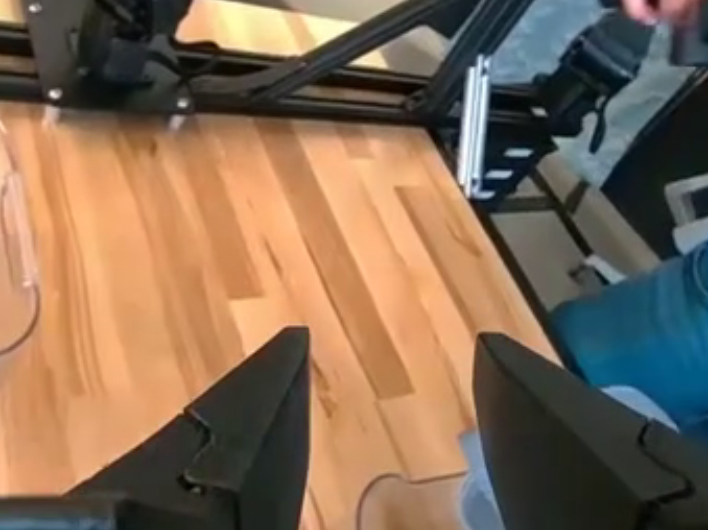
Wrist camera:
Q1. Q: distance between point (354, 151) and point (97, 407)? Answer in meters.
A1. About 0.382 m, straight-line.

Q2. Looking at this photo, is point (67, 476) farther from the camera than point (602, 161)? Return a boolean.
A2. false

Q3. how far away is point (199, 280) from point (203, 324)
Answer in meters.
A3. Around 0.038 m, point to point.

